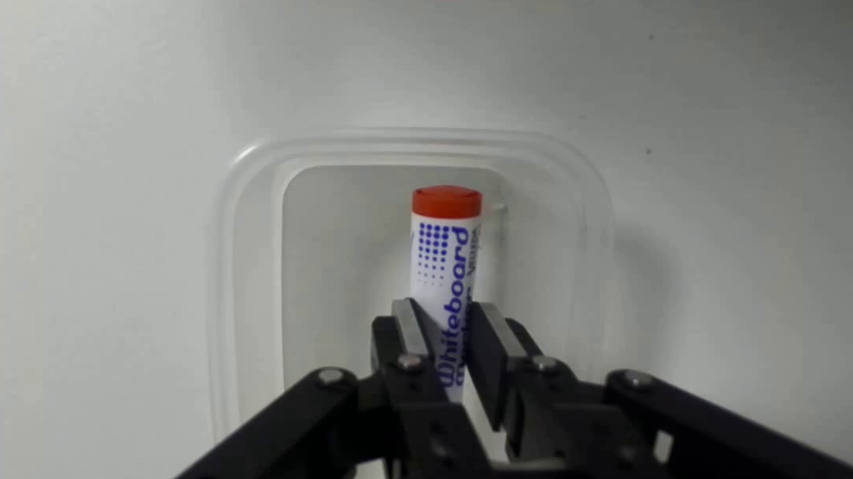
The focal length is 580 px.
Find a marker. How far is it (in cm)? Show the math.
Pixel: (445, 258)
Edge pixels: (410, 287), (470, 293)
Size in pixels = √((470 - 410)² + (293 - 287)²) = 60 px
Real size ≈ 1.7 cm
Depth = focal length × real size / size in pixels = 580 × 1.7 / 60 = 16.4 cm
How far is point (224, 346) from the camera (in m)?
0.23
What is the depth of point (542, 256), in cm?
21.8
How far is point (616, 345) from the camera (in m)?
0.23
